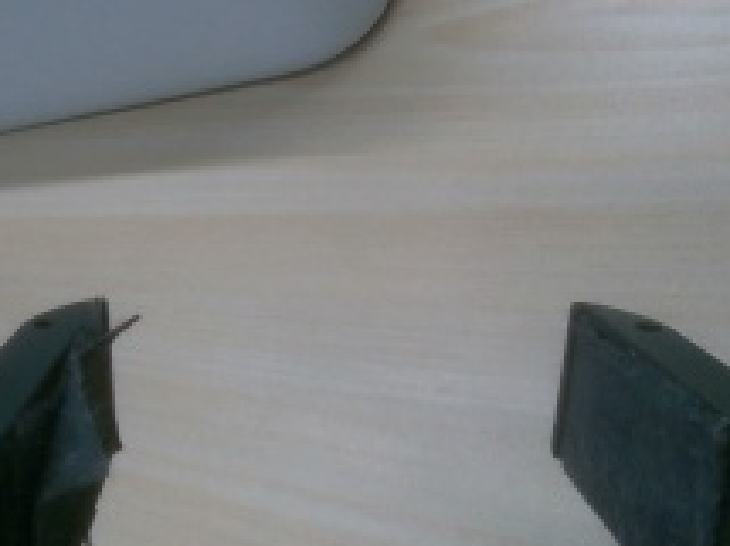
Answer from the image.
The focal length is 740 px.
Any idea how far the point at [358, 351] is from the point at [93, 89] in meters? Answer in a sentence.
=> The point at [93, 89] lies at a distance from the point at [358, 351] of about 0.156 m.
Any idea how far the point at [127, 337] is from the point at [439, 201] in meters? Answer in a sentence.
=> The point at [439, 201] lies at a distance from the point at [127, 337] of about 0.098 m.
Any idea how far the point at [225, 164] is from the point at [612, 228] in meters? Answer in a sentence.
=> The point at [612, 228] lies at a distance from the point at [225, 164] of about 0.119 m.
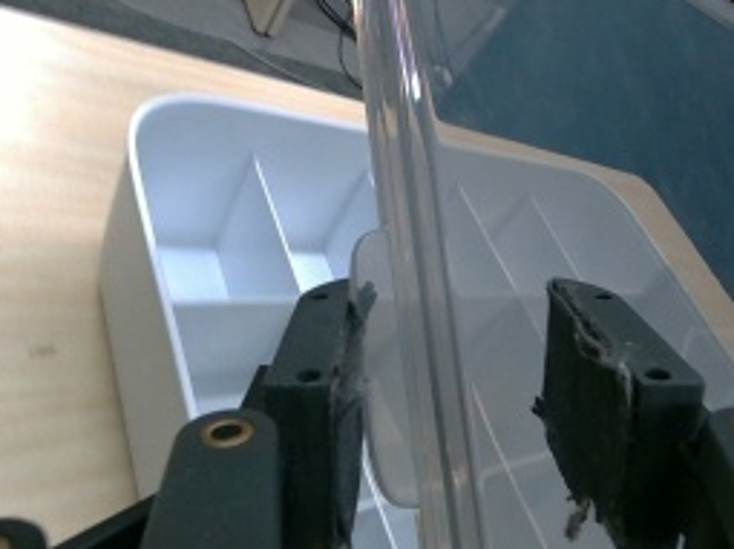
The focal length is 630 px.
Any idea how far the point at [162, 222] is from the point at [142, 205] in meters? Answer in a sentence.
=> The point at [142, 205] lies at a distance from the point at [162, 222] of about 0.083 m.
Any idea how far the point at [151, 1] is from the point at [70, 199] in meters? Answer in a sentence.
=> The point at [70, 199] lies at a distance from the point at [151, 1] of about 1.290 m.
Any idea how far the point at [254, 145] is from the point at [320, 432] in meters? Answer in a sentence.
=> The point at [320, 432] lies at a distance from the point at [254, 145] of about 0.210 m.
